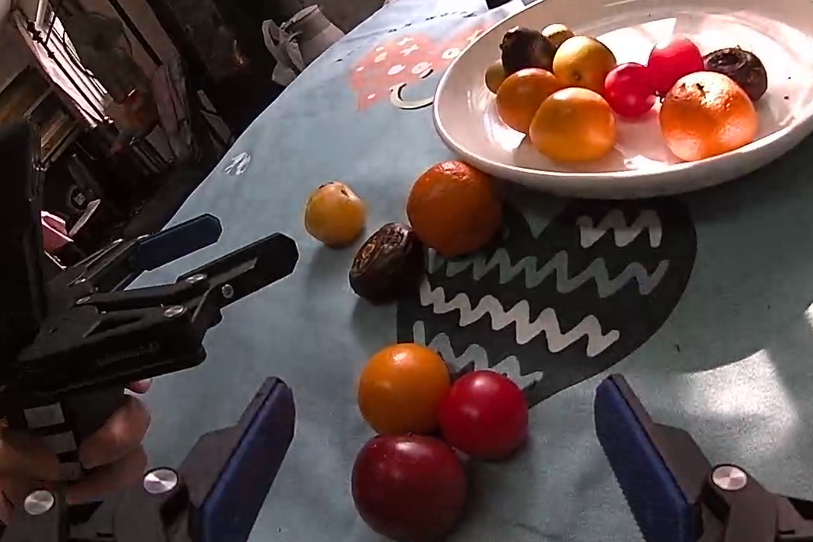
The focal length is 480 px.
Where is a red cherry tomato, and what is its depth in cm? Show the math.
Position in the image: (482, 415)
Endpoints: (438, 415), (527, 415)
Size in the image = 527 − 438 = 89 px
Actual size ≈ 3.0 cm
Depth = focal length × actual size / size in the image = 480 × 3.0 / 89 = 16.2 cm
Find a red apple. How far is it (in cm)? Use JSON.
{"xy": [408, 482], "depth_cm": 13.5}
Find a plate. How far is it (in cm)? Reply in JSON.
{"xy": [715, 5], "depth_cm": 27.4}
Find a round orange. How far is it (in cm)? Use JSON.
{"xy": [404, 380], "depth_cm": 16.9}
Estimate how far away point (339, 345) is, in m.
0.239
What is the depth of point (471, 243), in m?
0.230
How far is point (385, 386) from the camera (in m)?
0.169
